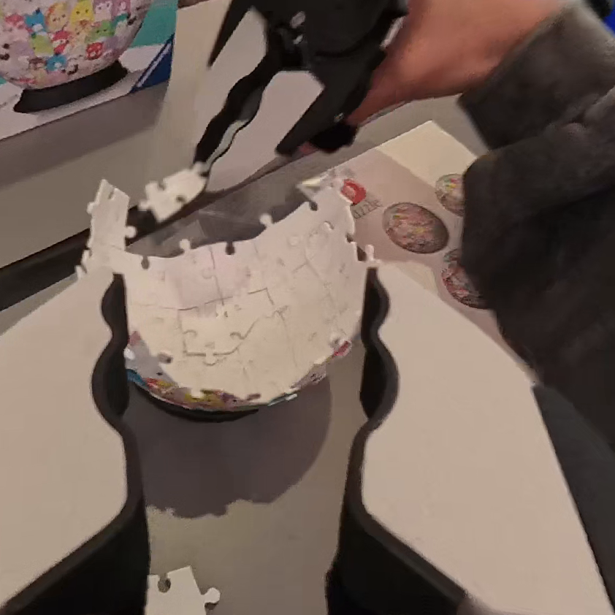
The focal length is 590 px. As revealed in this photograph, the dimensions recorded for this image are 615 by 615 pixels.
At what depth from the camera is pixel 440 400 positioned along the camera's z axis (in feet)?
0.30

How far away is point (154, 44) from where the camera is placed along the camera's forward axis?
387 mm

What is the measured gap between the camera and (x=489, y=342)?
4.09 inches

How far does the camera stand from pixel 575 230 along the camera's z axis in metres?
0.32
